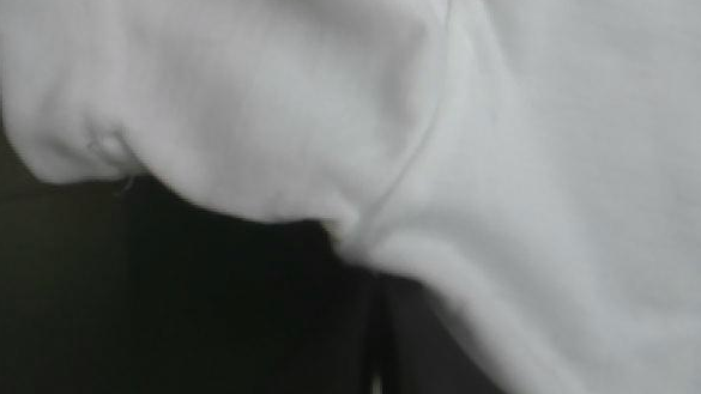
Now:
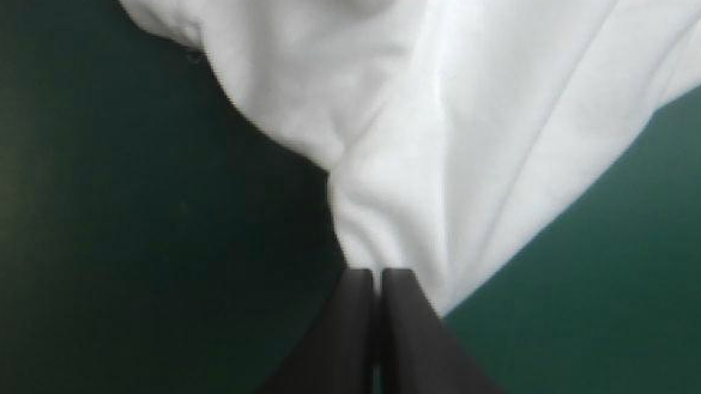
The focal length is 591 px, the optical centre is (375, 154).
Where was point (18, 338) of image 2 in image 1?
out of view
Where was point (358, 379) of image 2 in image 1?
on the gripper
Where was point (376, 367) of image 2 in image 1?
on the gripper
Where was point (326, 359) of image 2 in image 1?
on the gripper
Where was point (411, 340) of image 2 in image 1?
on the gripper
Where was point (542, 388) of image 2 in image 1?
out of view
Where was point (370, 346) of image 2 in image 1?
on the gripper
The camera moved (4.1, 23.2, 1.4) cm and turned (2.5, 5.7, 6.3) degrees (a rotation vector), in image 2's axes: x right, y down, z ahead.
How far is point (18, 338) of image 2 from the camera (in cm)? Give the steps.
Match in image 1: out of view, so can't triangulate
Depth by eye ≈ 15.2 cm
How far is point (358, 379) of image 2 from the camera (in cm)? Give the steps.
Match in image 1: it moves with the camera, so can't triangulate
Depth by eye ≈ 8.0 cm
